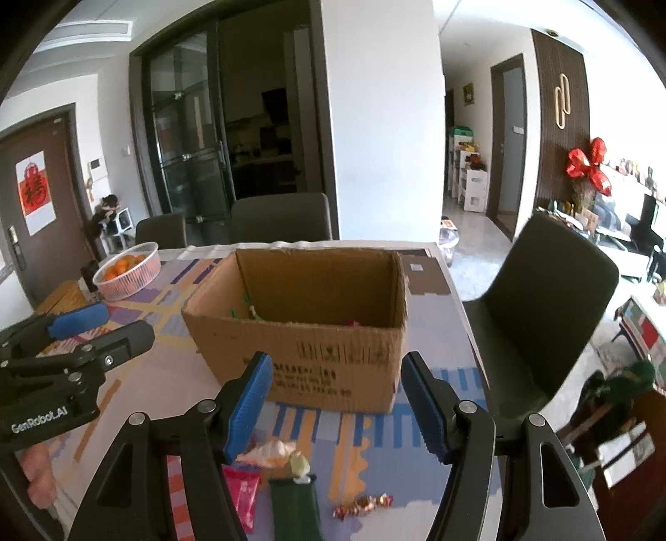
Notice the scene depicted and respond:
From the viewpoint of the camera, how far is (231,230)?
85.1 centimetres

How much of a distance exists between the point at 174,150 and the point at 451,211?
3.236 m

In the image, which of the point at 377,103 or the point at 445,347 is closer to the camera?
the point at 445,347

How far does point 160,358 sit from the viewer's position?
1.222 feet

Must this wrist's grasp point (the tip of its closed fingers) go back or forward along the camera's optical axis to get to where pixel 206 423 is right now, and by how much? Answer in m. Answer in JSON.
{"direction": "back", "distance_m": 0.065}

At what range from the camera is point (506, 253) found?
6.928ft

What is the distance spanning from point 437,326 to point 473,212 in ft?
11.061

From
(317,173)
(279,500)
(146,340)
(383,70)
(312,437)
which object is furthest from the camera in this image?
(317,173)

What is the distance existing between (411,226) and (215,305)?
1.307 metres

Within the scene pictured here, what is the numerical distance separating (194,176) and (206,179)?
0.396 ft

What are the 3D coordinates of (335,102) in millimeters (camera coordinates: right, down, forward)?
(-8, -950, 1075)

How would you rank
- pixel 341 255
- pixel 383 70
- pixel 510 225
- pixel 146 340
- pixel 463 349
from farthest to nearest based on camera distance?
pixel 510 225, pixel 383 70, pixel 463 349, pixel 341 255, pixel 146 340

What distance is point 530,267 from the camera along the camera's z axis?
560 millimetres

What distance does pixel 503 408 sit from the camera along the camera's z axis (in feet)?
1.540

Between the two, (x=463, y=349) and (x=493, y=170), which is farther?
(x=493, y=170)

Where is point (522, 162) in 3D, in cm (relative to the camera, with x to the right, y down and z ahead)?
(183.3, -123.3, 182.4)

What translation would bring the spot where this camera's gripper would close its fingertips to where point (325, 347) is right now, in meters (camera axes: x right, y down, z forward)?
(-0.011, 0.016, 0.090)

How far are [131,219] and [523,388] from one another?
8.856ft

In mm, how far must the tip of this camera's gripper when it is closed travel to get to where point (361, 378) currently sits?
123

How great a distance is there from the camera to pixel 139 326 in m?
0.111

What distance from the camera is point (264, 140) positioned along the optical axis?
3140mm

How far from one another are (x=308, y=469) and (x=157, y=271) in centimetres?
71.5

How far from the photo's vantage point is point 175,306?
504 mm

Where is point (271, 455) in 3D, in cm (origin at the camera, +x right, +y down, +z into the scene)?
(-6.3, 16.4, 20.4)

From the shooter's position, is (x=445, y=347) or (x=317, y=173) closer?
(x=445, y=347)

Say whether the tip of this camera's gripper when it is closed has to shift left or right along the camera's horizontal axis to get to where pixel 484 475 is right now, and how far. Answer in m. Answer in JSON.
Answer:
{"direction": "right", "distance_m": 0.036}

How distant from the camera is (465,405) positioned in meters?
0.071
